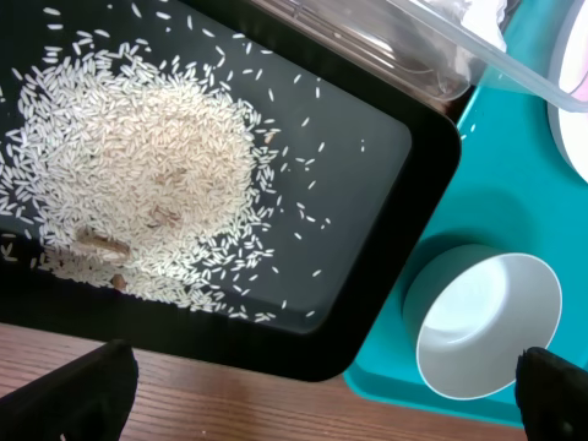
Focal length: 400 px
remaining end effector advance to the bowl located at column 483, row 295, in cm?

Approximately 19.6 centimetres

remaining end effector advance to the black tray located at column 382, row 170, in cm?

Approximately 18.5 centimetres

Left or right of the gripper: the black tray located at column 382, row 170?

Right

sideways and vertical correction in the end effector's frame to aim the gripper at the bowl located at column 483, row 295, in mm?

Right by 127 millimetres and down by 126 millimetres

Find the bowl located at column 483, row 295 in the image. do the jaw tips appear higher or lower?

Lower

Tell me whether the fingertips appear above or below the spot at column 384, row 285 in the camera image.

Below

